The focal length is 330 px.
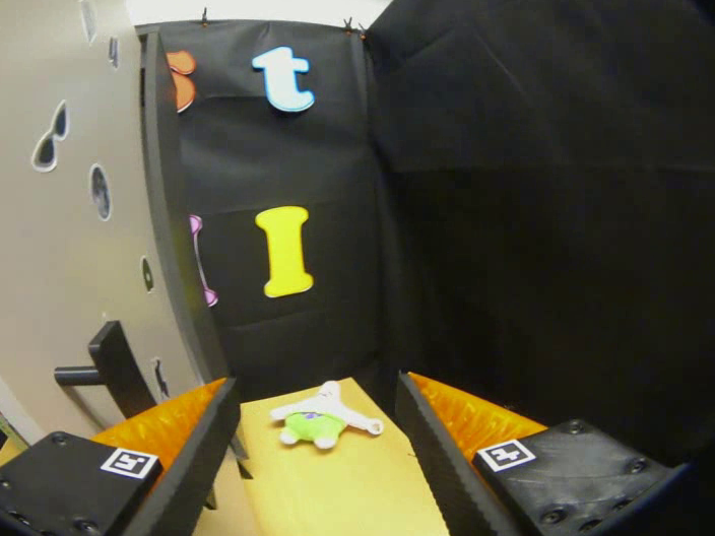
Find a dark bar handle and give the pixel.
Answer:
(111, 369)

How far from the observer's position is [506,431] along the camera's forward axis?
91 millimetres

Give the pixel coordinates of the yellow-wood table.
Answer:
(319, 504)

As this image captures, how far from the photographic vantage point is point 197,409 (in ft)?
0.366

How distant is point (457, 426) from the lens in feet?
0.337

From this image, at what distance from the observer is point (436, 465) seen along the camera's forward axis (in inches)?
3.57

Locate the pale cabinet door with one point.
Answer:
[35,209]

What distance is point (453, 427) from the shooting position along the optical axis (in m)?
0.102

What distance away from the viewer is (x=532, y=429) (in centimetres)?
8.8

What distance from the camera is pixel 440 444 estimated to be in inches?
3.63

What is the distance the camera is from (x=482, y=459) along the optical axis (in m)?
0.073

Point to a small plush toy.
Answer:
(324, 418)
